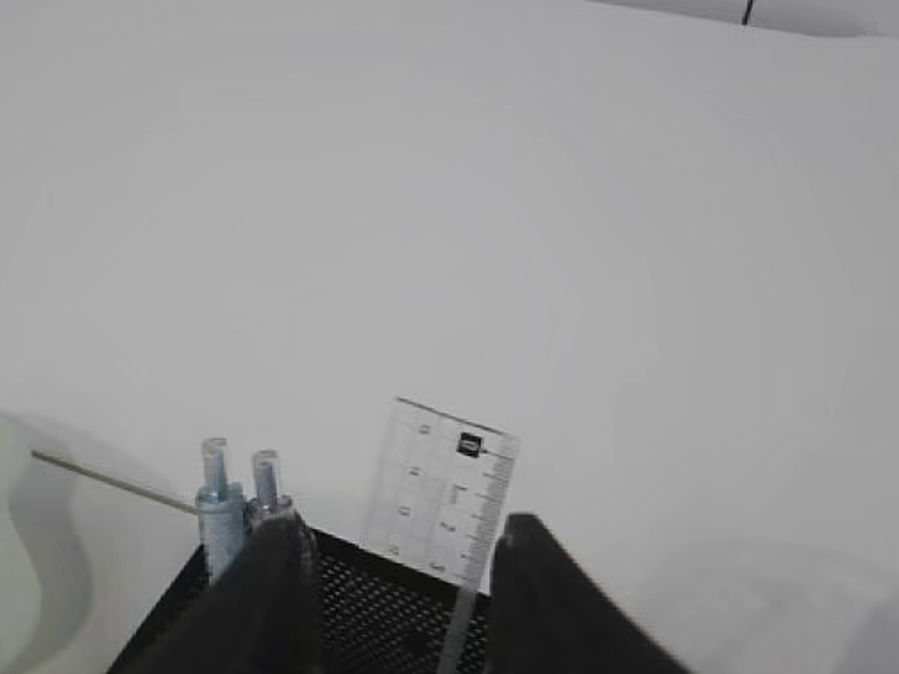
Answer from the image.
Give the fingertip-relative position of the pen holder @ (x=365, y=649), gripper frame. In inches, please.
left 0.2, then down 2.9, then forward 2.4
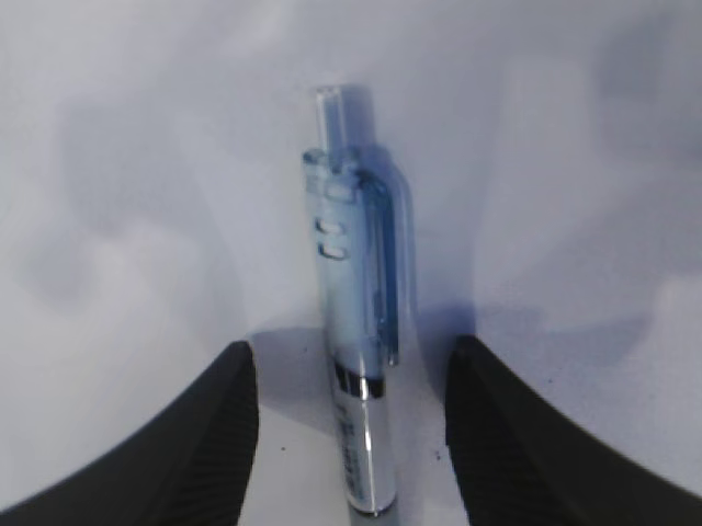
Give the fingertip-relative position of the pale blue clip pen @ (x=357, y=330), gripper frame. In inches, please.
right 0.1, then up 0.5, then back 0.4
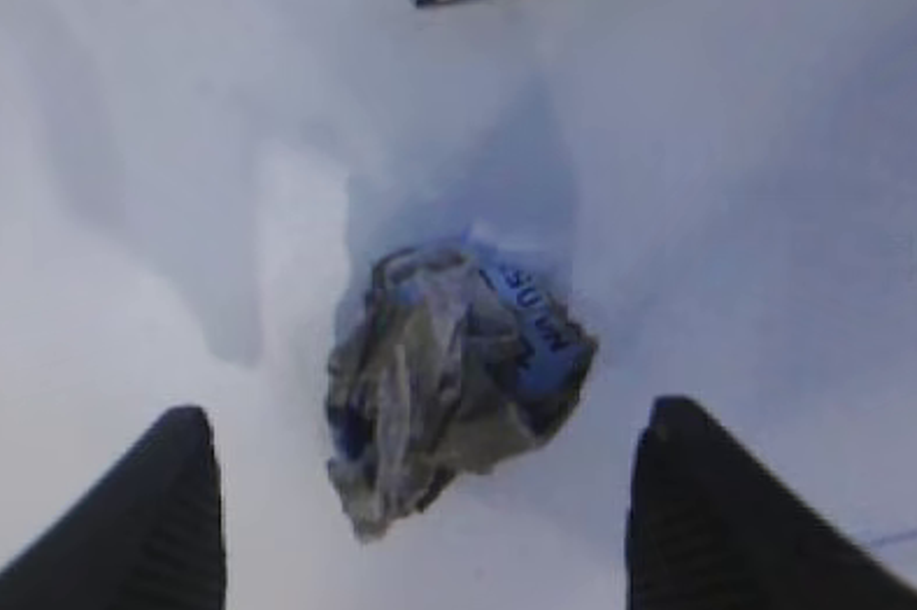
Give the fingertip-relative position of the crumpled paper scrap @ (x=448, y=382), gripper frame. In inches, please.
right 0.1, then up 0.1, then forward 0.2
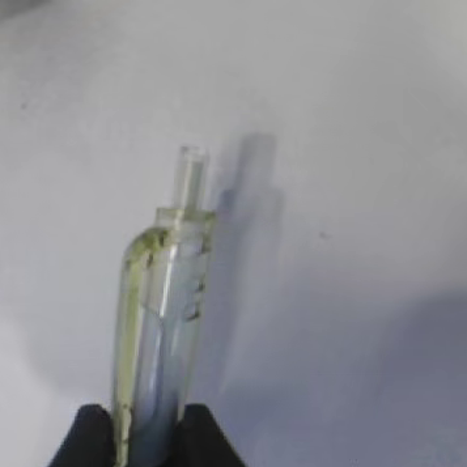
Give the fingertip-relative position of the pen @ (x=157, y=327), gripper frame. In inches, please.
right 0.2, then up 0.6, then forward 0.4
